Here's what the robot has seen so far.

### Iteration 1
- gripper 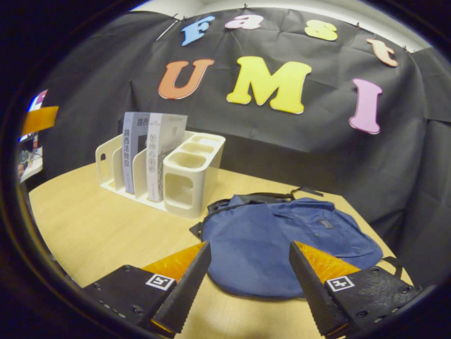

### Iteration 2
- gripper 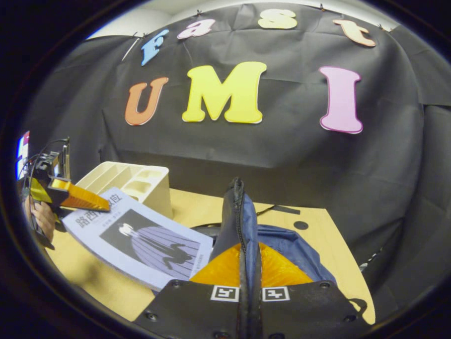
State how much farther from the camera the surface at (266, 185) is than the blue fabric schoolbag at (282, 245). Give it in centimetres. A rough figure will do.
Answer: 29
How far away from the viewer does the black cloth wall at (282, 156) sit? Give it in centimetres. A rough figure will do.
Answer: 57
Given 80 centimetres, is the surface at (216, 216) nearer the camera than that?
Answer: yes
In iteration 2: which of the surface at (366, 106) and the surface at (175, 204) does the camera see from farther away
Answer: surface at (175, 204)
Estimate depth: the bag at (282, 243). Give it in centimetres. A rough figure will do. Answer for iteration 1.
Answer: 26
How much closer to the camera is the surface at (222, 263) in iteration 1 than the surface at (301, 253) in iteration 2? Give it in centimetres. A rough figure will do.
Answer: 9
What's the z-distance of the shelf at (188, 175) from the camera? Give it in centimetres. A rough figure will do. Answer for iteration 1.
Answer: 35
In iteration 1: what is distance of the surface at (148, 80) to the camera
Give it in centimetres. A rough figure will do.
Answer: 72
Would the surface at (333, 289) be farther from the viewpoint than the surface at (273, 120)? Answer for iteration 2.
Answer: no
